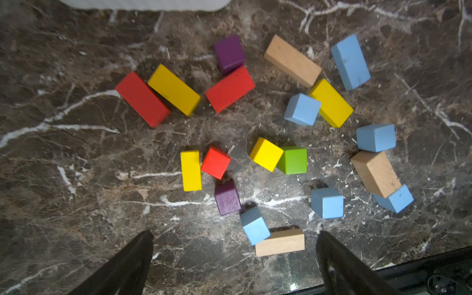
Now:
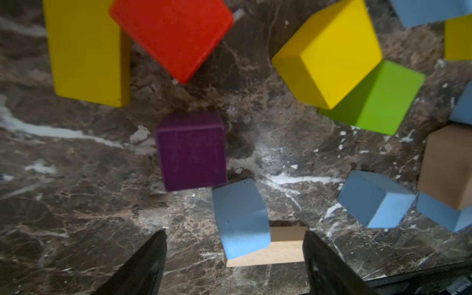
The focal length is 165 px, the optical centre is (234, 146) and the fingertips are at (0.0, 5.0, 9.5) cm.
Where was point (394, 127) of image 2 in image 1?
[305, 169]
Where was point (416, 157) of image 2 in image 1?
[352, 172]
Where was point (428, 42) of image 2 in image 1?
[318, 124]
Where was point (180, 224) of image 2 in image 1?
[229, 236]
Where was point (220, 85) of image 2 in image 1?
[232, 170]
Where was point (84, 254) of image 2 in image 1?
[189, 258]
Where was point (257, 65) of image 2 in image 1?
[244, 159]
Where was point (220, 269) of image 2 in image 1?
[256, 264]
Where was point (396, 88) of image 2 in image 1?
[295, 156]
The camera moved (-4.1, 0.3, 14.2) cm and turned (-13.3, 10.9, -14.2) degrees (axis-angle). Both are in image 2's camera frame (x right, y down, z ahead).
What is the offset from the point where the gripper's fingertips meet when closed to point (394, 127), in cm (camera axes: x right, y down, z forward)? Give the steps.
In image 1: (305, 169)
Lens distortion: small
With the camera's turn undone = (305, 169) rotated by (13.3, -10.9, 14.2) degrees = (267, 142)
Shift in x = 267 − 394 = -127 px
Pixels from centre = 267 − 234 = 33 px
Depth = (focal length × move right − pixels from centre × move ahead) / shift = (165 × (-4.1) − 33 × 14.2) / (-127) = (-676.5 − 468.6) / (-127) = -1145.1 / (-127) = 9.0 cm
Right of the camera = (x − centre x) × depth / focal length = (394 − 234) × 9.0 / 165 = 8.7 cm
Down from the camera = (y − centre y) × depth / focal length = (127 − 146) × 9.0 / 165 = -1.0 cm
From the fingertips = (right, down, depth) − fingertips = (8.7, -1.0, 9.0) − (0.0, 5.0, 9.5) = (8.7, -6.0, -0.5) cm
Would closing now pinch that exact spot? no
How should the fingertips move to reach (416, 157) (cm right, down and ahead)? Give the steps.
In image 1: (352, 172)
Lens distortion: small
With the camera's turn undone = (352, 172) rotated by (13.3, -10.9, 14.2) degrees = (304, 154)
Shift in x = 304 − 416 = -112 px
Pixels from centre = 304 − 234 = 70 px
Depth = (focal length × move right − pixels from centre × move ahead) / shift = (165 × (-4.1) − 70 × 14.2) / (-112) = (-676.5 − 994) / (-112) = -1670.5 / (-112) = 14.9 cm
Right of the camera = (x − centre x) × depth / focal length = (416 − 234) × 14.9 / 165 = 16.4 cm
Down from the camera = (y − centre y) × depth / focal length = (157 − 146) × 14.9 / 165 = 1.0 cm
From the fingertips = (right, down, depth) − fingertips = (16.4, 1.0, 14.9) − (0.0, 5.0, 9.5) = (16.4, -4.0, 5.4) cm
Would closing now pinch that exact spot? no
